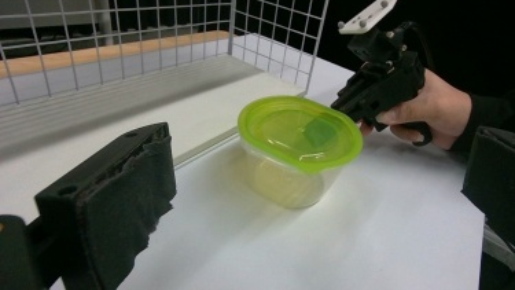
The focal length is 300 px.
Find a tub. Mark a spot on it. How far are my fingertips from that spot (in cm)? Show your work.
Where the fingertips would meet: at (316, 145), depth ≈ 11.4 cm
Tub: at (300, 139), depth ≈ 28.3 cm
Ahead = object depth - fingertip depth = 28.3 - 11.4 = 16.9 cm
Right of the fingertips ≈ -0.1 cm
Down from the fingertips ≈ 0.6 cm
Straight-line distance = √(ahead² + right² + down²) = √(16.9² + (-0.1)² + 0.6²) = 16.9 cm
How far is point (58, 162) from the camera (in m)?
0.23
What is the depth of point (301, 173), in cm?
22.4
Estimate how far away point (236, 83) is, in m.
0.41
